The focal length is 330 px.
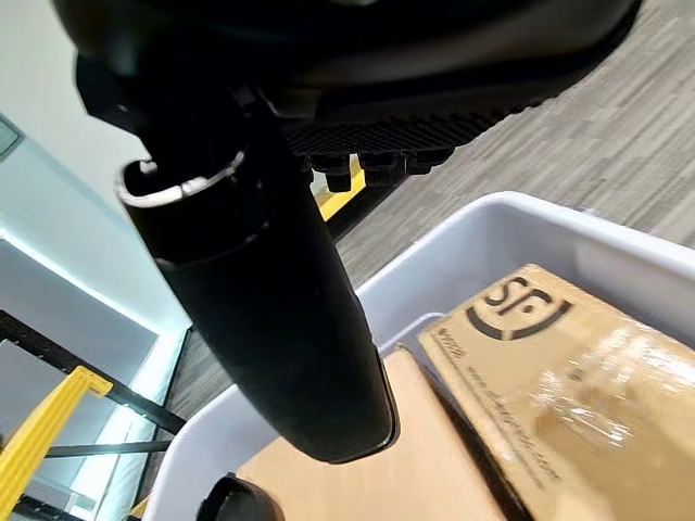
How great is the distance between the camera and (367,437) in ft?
0.29

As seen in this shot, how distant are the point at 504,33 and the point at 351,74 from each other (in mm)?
21

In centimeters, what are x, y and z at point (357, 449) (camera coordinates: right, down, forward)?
(0.3, 4.9, 9.1)

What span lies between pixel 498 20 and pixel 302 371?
68 millimetres

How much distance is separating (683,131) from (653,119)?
0.359 feet

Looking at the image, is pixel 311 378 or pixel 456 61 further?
pixel 311 378

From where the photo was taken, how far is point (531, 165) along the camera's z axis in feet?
3.66

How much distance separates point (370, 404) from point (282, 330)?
0.04 m

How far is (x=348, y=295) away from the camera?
0.07m

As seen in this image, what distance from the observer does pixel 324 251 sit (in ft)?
0.21

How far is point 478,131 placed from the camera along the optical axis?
2.45 inches

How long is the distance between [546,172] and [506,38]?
120.5 centimetres

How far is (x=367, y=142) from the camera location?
67 millimetres

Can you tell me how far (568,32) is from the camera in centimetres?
4.2

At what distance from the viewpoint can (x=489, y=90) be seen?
0.05 metres

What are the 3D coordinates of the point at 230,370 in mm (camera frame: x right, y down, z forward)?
(-25, 21, 70)

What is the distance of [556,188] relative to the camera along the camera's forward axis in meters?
0.96

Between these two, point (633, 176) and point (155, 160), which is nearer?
point (155, 160)

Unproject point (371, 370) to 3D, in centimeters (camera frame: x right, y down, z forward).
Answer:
(0.6, 2.5, 8.2)

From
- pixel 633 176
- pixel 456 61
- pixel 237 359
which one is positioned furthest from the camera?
pixel 633 176

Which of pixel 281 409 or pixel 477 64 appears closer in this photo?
pixel 477 64

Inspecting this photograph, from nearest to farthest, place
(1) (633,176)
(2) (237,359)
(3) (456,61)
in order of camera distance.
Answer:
(3) (456,61)
(2) (237,359)
(1) (633,176)

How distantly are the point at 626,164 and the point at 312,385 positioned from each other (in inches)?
44.20
